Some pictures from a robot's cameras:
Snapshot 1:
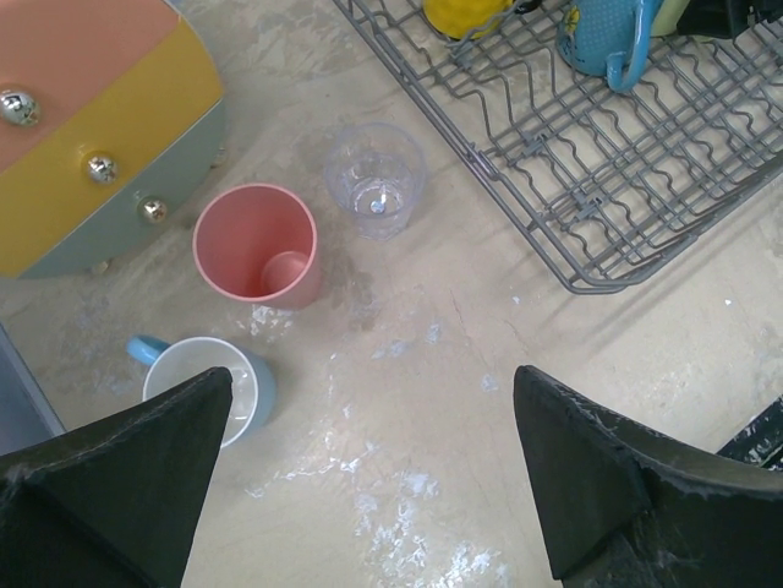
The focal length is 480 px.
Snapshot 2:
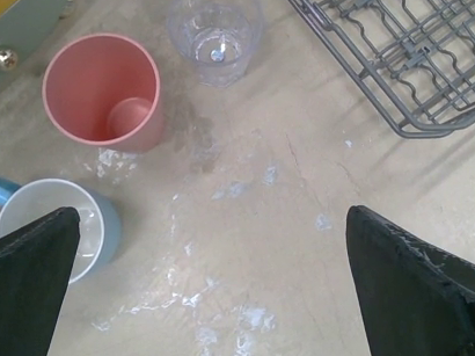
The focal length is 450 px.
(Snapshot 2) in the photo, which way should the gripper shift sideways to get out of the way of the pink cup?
right
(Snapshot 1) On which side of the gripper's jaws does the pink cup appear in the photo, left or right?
left
